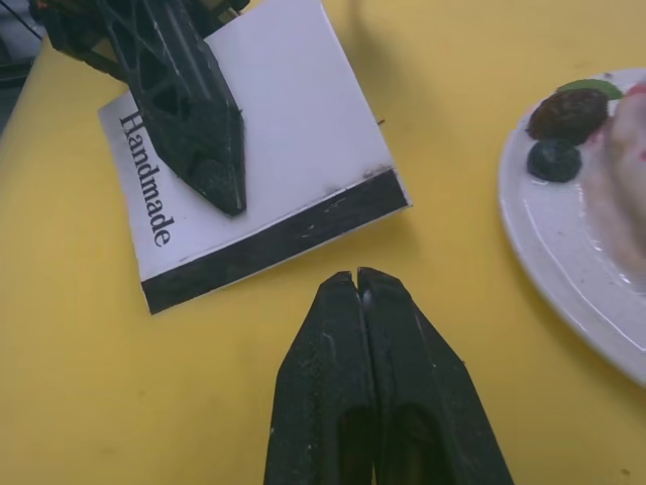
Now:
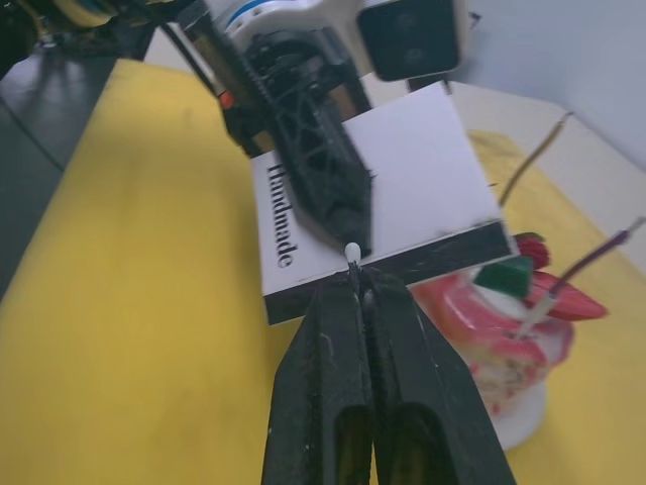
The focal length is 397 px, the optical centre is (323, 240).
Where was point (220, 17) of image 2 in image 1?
out of view
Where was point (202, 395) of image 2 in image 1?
[252, 388]
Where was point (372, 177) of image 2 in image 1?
moved
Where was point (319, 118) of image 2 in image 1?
moved
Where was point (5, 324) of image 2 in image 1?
out of view
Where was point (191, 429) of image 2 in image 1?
[239, 457]
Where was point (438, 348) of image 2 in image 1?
on the gripper
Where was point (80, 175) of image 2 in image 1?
[63, 82]
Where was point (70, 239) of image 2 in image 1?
[49, 171]
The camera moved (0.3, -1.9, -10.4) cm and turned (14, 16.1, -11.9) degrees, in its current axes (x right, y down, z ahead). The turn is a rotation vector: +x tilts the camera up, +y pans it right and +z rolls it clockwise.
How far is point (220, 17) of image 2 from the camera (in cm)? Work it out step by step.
Same point in image 1: out of view, so can't triangulate
Estimated depth ≈ 18.9 cm
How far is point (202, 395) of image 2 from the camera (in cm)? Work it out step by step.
Same point in image 1: (252, 388)
Lens distortion: small
With the camera's turn undone = (252, 388) rotated by (-14, -16.1, 11.9) degrees = (57, 502)
Shift in x = 57 - 202 = -145 px
Pixels from centre = 57 - 323 = -266 px
Depth = (focal length · move right - pixels from centre · move ahead) / shift = (397 · 0.3 - (-266) · (-10.4)) / (-145) = (119.1 - 2766.4) / (-145) = -2647.3 / (-145) = 18.3 cm
